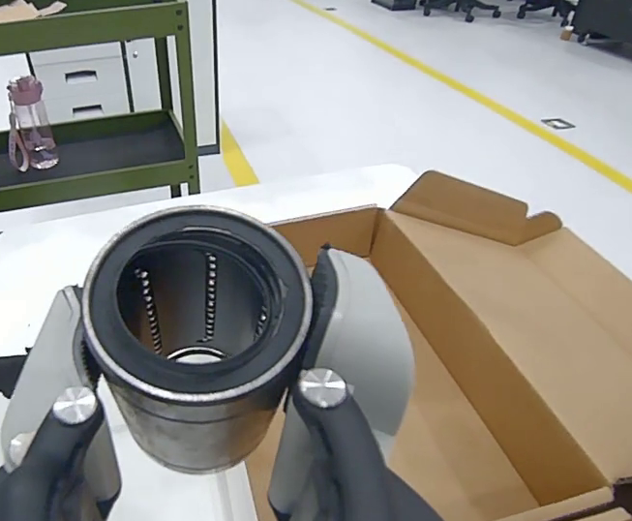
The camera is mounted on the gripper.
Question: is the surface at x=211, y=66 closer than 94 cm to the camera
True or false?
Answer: False

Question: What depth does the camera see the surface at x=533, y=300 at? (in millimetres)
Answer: Roughly 478 mm.

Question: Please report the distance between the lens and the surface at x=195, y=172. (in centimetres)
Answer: About 103.9 cm.

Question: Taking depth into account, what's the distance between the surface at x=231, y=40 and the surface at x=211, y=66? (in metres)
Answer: 1.680 m

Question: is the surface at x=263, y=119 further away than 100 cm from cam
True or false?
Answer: True

